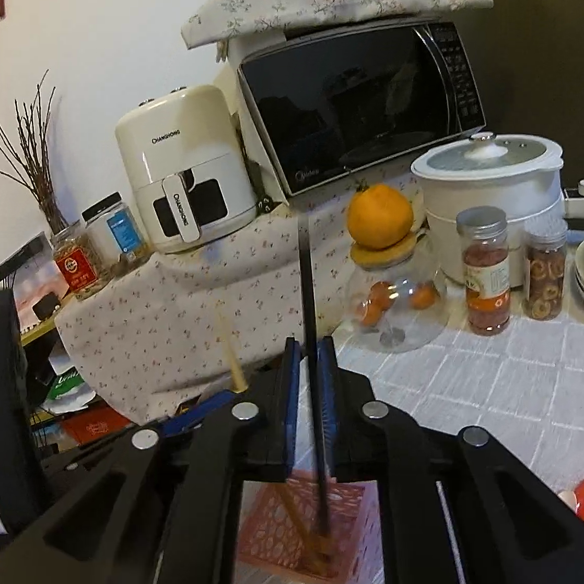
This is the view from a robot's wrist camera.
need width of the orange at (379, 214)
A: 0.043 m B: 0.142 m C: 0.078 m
C
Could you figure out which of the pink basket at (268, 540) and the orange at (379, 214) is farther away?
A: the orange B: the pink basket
A
